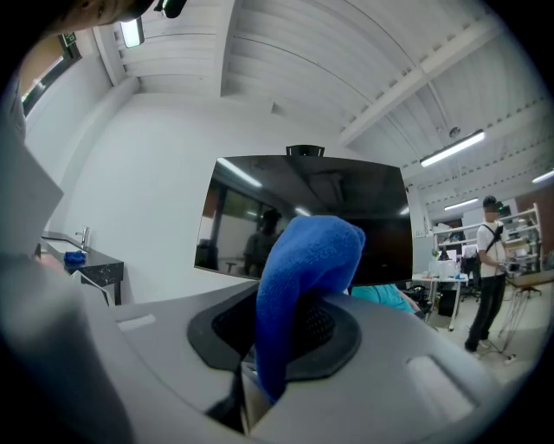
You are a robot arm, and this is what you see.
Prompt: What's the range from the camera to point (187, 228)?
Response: Point (187, 228) has a depth from the camera of 0.932m.

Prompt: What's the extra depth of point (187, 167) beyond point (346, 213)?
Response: Along the optical axis, point (187, 167) is offset behind point (346, 213) by 0.403m.

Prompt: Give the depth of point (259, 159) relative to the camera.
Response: From where the picture was taken, point (259, 159) is about 0.751m away.

